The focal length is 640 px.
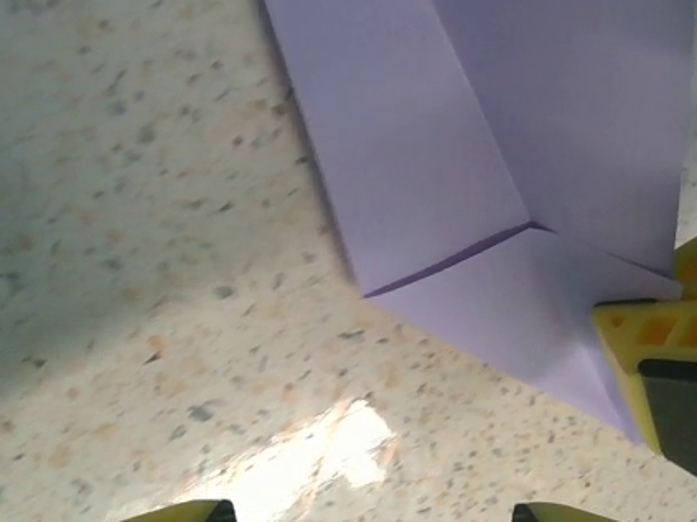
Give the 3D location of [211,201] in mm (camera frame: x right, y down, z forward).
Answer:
(-28, -12, 135)

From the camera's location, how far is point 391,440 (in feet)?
0.536

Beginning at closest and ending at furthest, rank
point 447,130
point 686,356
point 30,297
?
point 30,297 < point 686,356 < point 447,130

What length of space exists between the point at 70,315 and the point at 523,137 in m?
0.117

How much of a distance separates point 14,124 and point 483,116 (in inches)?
4.41

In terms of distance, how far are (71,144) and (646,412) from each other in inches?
5.61

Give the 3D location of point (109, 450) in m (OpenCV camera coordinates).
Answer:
(-0.048, 0.038, 0.126)

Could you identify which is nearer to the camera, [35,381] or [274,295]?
[35,381]

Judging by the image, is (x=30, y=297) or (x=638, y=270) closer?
(x=30, y=297)

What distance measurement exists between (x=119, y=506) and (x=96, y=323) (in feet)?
0.124

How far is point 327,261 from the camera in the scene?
5.92 inches

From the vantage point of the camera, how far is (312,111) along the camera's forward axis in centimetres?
14.6

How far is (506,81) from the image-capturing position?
164 mm

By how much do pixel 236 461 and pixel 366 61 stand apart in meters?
0.097

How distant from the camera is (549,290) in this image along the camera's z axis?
18.6cm

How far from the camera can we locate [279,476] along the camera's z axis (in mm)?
147

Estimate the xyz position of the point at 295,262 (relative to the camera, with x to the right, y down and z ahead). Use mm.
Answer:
(-12, 1, 146)

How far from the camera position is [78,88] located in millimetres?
120

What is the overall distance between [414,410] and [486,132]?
0.077 meters

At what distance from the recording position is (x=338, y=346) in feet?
0.503

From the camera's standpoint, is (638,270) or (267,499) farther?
(638,270)

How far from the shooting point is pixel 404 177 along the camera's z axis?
6.32 inches

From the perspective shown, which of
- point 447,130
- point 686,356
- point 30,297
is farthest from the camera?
point 447,130
